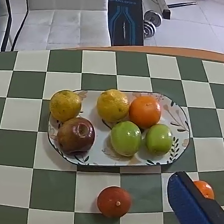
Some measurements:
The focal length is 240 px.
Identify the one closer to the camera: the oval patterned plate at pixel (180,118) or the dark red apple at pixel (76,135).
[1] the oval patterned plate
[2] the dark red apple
[2]
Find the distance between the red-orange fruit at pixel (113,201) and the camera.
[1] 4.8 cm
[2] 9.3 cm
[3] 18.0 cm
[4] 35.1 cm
[4]
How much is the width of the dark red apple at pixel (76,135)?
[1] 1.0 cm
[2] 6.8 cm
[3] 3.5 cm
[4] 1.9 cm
[2]
